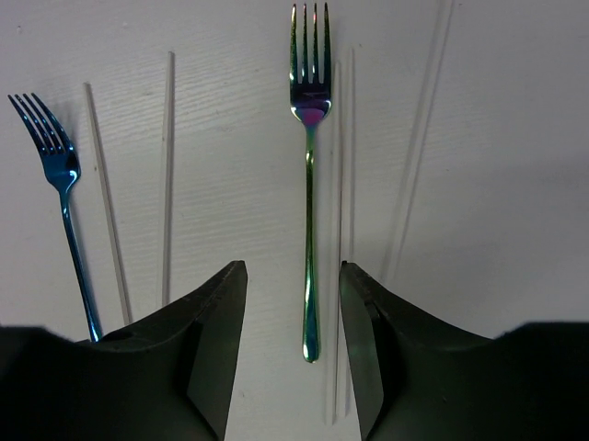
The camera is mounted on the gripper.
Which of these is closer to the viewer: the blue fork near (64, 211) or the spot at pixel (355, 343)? The spot at pixel (355, 343).
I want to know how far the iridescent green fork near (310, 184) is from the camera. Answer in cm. 21.4 cm.
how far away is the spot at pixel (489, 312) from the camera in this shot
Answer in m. 0.222 m.
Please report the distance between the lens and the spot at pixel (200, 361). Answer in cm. 8.1 cm.
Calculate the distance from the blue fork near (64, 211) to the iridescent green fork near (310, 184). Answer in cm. 15.8 cm.
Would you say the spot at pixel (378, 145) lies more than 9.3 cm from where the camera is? Yep.
